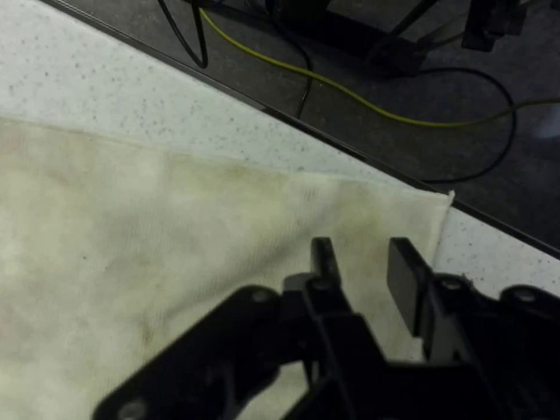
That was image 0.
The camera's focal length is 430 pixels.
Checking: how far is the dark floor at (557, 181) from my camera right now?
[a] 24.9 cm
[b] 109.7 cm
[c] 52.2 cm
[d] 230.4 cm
[b] 109.7 cm
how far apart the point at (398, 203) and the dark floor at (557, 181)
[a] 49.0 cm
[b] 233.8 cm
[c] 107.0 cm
[c] 107.0 cm
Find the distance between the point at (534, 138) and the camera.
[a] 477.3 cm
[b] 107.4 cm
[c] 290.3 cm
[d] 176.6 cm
[b] 107.4 cm
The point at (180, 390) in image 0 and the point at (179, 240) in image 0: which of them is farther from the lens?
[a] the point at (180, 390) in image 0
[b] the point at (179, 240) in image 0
[b] the point at (179, 240) in image 0
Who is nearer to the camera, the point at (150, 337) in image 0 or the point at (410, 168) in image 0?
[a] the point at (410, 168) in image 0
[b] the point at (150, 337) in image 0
[b] the point at (150, 337) in image 0
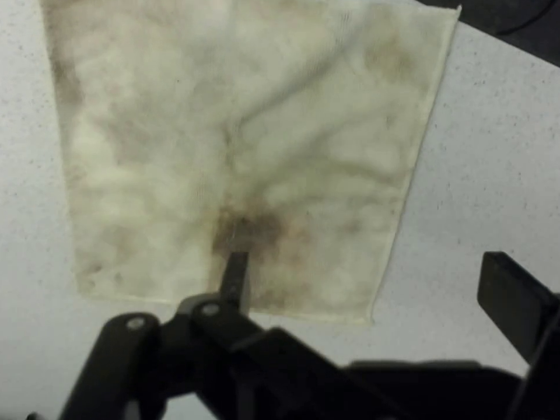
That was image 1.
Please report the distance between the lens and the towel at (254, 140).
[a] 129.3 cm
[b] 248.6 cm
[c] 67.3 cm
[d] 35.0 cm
[d] 35.0 cm
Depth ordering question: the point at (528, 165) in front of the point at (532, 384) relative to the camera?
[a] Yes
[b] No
[b] No
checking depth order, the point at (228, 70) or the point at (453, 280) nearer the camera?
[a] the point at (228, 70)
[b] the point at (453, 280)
[a] the point at (228, 70)
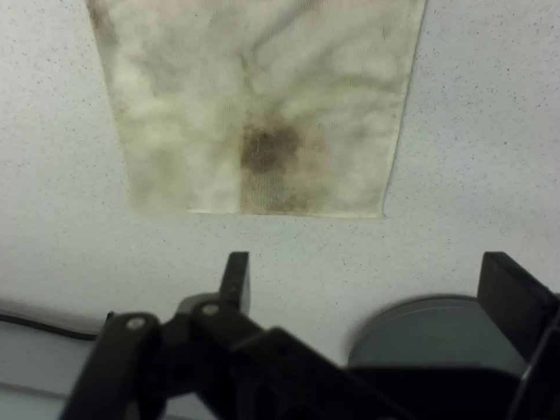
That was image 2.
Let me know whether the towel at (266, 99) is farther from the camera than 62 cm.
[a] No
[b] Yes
[a] No
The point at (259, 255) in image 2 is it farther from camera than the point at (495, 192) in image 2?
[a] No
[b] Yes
[b] Yes
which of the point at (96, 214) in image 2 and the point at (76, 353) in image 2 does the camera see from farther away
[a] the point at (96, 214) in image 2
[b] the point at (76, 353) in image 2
[b] the point at (76, 353) in image 2
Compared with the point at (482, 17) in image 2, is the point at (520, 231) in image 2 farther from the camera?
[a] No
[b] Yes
[b] Yes
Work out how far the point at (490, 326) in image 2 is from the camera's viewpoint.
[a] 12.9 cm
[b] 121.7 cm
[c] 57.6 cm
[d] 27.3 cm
[c] 57.6 cm
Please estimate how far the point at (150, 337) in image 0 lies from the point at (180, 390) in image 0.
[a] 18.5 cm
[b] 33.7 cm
[a] 18.5 cm
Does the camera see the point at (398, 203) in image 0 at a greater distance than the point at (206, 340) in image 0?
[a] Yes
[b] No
[a] Yes
